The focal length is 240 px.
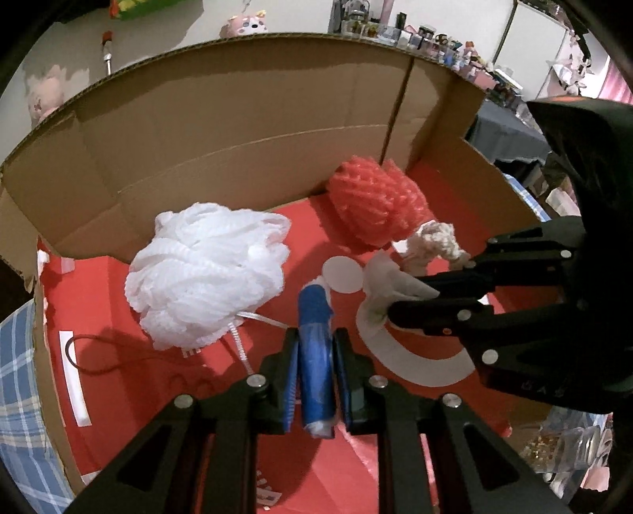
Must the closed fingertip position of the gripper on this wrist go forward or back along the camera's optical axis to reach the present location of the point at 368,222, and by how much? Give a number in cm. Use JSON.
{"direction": "forward", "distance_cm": 3.6}

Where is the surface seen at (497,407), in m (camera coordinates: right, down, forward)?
(0.147, 0.108, 0.134)

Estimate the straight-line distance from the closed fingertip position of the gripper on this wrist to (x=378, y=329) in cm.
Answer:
4.5

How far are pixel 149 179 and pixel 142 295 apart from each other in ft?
0.237

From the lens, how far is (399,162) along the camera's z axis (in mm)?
218

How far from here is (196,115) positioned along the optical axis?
98mm

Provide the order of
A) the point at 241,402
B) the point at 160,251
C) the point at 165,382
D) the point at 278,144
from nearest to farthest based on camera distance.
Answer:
the point at 241,402, the point at 160,251, the point at 165,382, the point at 278,144

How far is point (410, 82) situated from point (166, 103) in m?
0.169

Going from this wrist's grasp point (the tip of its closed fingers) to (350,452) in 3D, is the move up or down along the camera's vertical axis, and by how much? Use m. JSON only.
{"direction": "down", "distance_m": 0.073}

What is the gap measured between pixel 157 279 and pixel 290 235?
11.5 cm

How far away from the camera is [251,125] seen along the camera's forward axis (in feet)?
0.401

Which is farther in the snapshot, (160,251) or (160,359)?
(160,359)

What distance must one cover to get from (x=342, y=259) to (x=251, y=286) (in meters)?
0.093

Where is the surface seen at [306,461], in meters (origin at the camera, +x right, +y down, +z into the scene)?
(-0.006, 0.110, 0.111)

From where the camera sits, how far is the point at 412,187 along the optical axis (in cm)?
15.0

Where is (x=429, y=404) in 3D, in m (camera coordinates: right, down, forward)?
(0.038, 0.045, 0.068)

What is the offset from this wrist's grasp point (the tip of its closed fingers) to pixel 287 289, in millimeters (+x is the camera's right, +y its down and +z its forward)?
(-20, -25, 33)

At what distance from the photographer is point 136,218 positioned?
12.6cm

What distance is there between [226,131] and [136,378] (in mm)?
158

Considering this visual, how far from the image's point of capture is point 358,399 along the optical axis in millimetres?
72

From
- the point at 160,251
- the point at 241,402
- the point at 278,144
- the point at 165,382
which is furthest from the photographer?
the point at 278,144

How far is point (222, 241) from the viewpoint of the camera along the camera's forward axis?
0.096 m

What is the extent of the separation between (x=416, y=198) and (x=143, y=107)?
0.571 feet

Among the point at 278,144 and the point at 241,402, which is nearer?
the point at 241,402

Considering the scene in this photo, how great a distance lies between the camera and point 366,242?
181 mm

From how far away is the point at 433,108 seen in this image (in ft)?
0.549

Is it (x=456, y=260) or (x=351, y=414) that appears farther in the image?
(x=456, y=260)
